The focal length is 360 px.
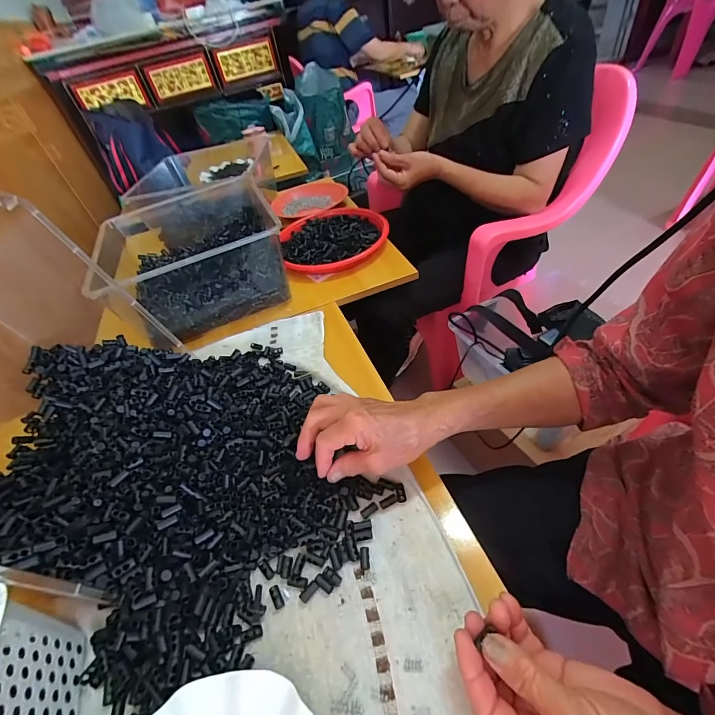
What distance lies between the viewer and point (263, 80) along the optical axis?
1729 mm

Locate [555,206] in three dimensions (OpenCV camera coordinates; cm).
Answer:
(40.8, -31.2, 75.1)

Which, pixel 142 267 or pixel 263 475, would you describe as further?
pixel 142 267

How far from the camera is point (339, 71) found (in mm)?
1974

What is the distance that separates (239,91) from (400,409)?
1.974 metres

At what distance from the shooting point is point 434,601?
1.039 ft

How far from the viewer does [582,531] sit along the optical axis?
370 mm

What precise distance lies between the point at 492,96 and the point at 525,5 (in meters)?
0.137

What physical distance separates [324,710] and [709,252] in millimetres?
442

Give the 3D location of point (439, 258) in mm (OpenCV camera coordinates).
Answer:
(180, -219, 802)

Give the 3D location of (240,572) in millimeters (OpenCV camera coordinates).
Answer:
(-112, 205, 348)

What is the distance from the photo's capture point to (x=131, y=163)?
0.992 meters

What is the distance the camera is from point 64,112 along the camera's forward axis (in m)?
1.415

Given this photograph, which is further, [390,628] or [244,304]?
[244,304]

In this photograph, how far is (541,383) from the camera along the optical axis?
1.223 ft

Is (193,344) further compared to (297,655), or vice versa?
(193,344)

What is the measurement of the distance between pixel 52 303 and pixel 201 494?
3.185 ft

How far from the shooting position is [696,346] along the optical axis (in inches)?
11.46

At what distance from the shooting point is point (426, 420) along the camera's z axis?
350 mm

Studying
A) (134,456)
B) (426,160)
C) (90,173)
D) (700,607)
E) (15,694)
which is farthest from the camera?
(90,173)

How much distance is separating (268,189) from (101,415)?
2.745 feet

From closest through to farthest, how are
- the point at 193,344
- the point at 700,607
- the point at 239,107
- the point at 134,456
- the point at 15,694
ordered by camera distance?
1. the point at 15,694
2. the point at 700,607
3. the point at 134,456
4. the point at 193,344
5. the point at 239,107

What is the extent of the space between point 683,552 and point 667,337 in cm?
17.6
